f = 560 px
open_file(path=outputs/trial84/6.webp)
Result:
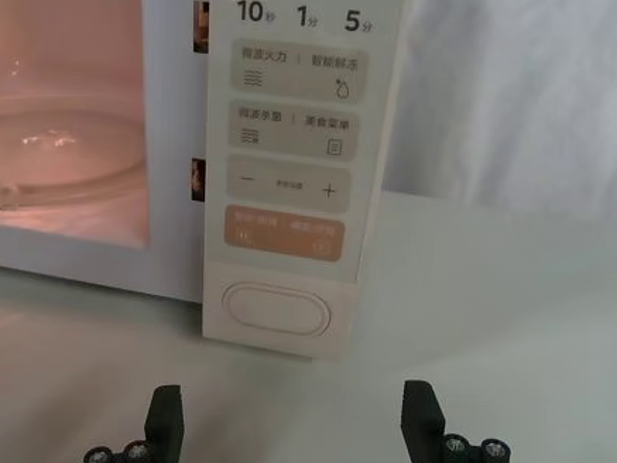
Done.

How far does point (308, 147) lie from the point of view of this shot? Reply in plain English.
Along the camera's viewing axis, point (308, 147) is 0.250 m out.
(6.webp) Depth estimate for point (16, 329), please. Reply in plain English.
Point (16, 329) lies at roughly 0.315 m from the camera.
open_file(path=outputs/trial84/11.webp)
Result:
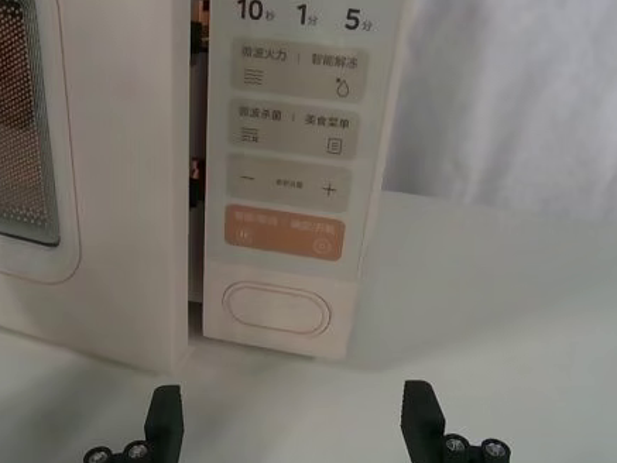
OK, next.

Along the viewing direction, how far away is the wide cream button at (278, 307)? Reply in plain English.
The camera's distance to the wide cream button at (278, 307) comes out to 0.294 m.
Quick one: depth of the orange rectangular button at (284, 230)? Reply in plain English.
The camera sees the orange rectangular button at (284, 230) at a depth of 0.272 m.
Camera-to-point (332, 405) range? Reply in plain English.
From the viewpoint of this photo, point (332, 405) is 0.297 m away.
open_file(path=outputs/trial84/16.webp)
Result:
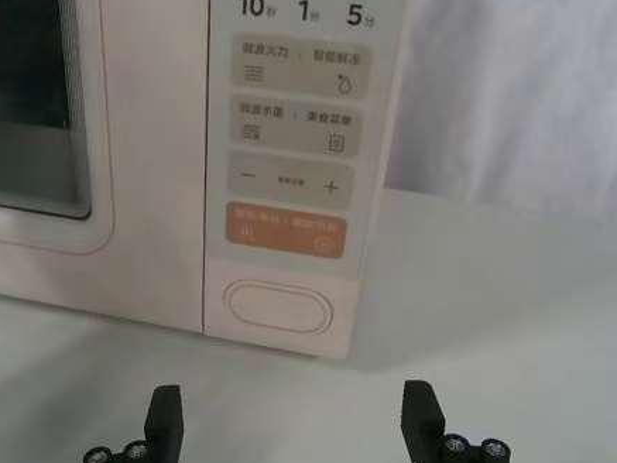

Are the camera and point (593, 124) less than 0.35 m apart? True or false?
false
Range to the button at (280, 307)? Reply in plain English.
From the lens, the button at (280, 307) is about 0.293 m away.
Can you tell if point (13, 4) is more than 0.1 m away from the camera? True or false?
true
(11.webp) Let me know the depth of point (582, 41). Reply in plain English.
Looking through the camera, point (582, 41) is about 0.547 m away.
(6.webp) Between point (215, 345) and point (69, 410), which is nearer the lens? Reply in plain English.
Comparing how far point (69, 410) and point (215, 345) are from the camera, the nearer is point (69, 410).
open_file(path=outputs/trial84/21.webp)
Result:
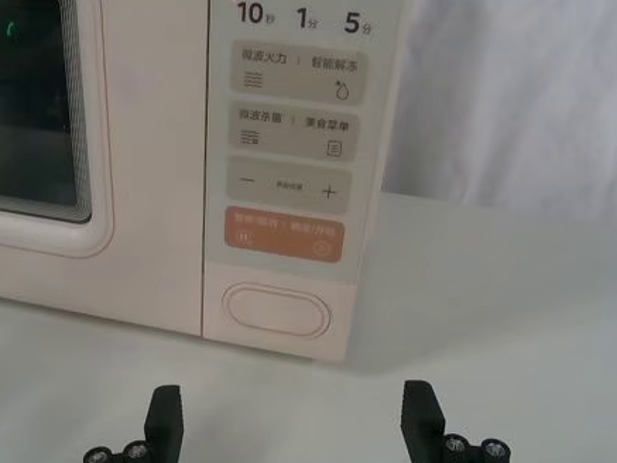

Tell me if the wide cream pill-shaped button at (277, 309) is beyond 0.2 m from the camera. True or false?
true
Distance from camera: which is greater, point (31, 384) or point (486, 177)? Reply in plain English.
Depth comparison of point (31, 384) and point (486, 177): the farther is point (486, 177).
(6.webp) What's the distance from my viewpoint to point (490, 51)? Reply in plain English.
The camera is separated from point (490, 51) by 0.561 m.
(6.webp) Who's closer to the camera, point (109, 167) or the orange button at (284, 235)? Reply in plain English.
Point (109, 167) and the orange button at (284, 235) differ in depth, and the closer of them is the orange button at (284, 235).
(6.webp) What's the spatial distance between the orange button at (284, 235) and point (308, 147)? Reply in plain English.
The estimated distance from point (308, 147) to the orange button at (284, 235) is 0.047 m.
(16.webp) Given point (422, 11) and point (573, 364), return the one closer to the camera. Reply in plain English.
Between point (422, 11) and point (573, 364), the lens is nearest to point (573, 364).
